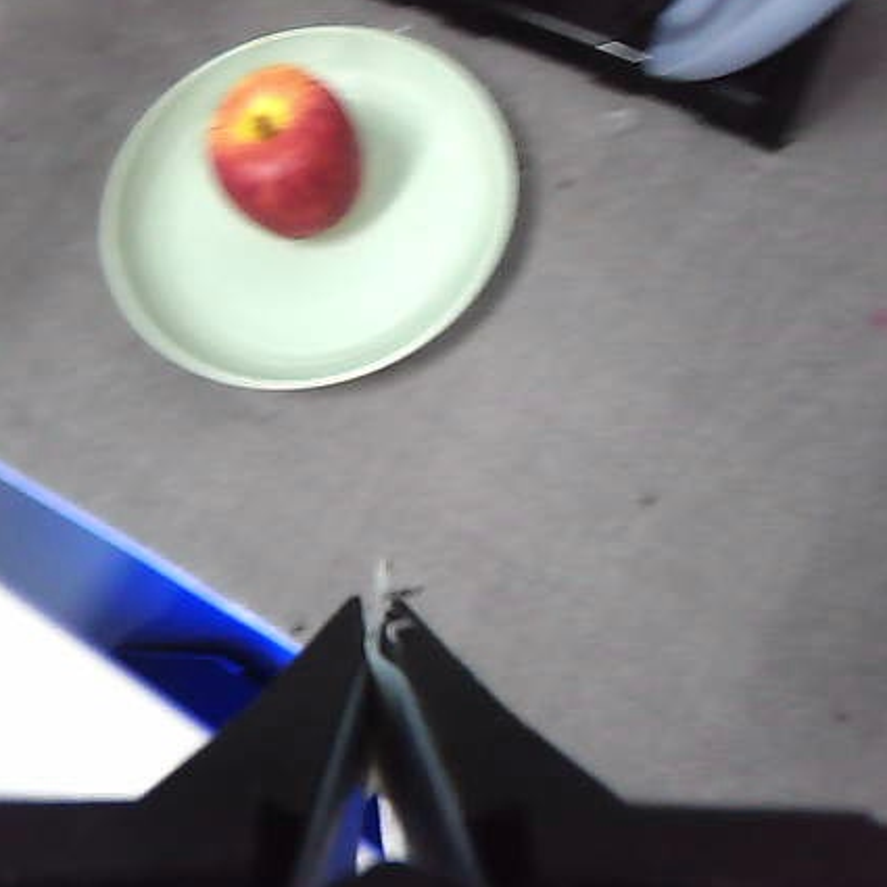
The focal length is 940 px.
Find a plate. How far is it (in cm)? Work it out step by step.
Position in the image: (403, 255)
Edges: (118, 303), (499, 113)
Size in the image = √((499 − 118)² + (303 − 113)²) = 426 px
Actual size ≈ 20.7 cm
Distance = focal length × actual size ÷ size in the image = 940 × 20.7 ÷ 426 = 45.7 cm
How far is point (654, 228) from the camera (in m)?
0.452
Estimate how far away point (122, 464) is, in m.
0.451
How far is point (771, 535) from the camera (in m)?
0.400
